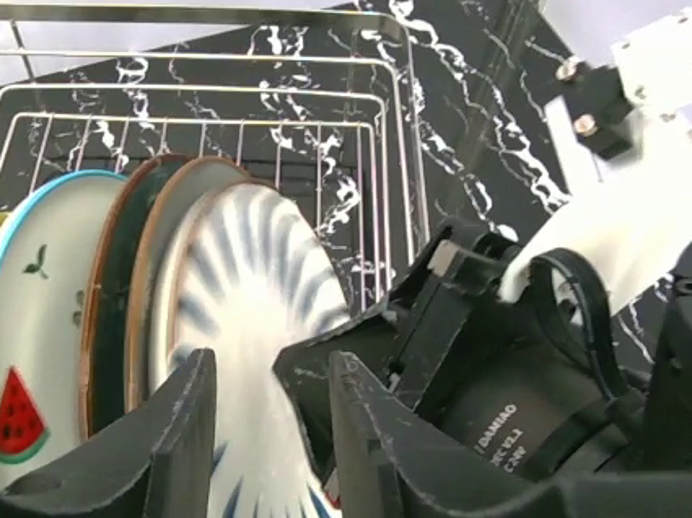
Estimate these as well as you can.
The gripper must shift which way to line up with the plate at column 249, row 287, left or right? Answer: left
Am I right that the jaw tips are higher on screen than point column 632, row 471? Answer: yes
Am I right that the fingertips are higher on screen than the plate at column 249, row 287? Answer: no
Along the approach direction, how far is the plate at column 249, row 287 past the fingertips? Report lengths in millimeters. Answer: about 109 millimeters
